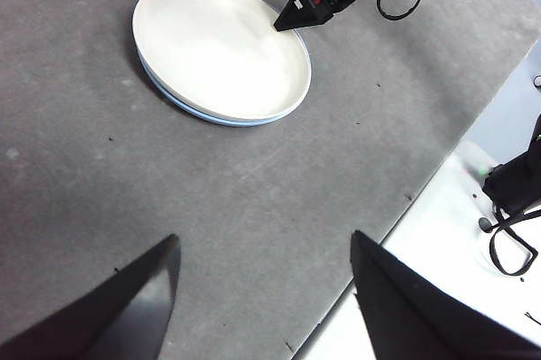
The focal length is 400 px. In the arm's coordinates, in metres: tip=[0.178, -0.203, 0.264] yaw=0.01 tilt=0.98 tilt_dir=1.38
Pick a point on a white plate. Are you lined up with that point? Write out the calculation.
White plate: at (217, 50)
Spot straight below the gripper: (180, 353)
Error right in the picture ≈ 0.001 m
Error up in the picture ≈ 0.316 m
Picture right, in the arm's axes = (cos(yaw), sin(yaw)) = (cos(0.01), sin(0.01)) = (1.000, 0.010)
Picture up, in the arm's axes = (-sin(yaw), cos(yaw)) = (-0.010, 1.000)
Move = error right * picture right + error up * picture up = 0.001 * (1.000, 0.010) + 0.316 * (-0.010, 1.000) = (-0.002, 0.316) m
New position = tip + move = (0.178, -0.203) + (-0.002, 0.316) = (0.176, 0.113) m
Distance to move = sqrt((-0.002)^2 + 0.316^2) = 0.316 m
Lined up (within 0.02 m)? 0.316 >= 0.02, so no
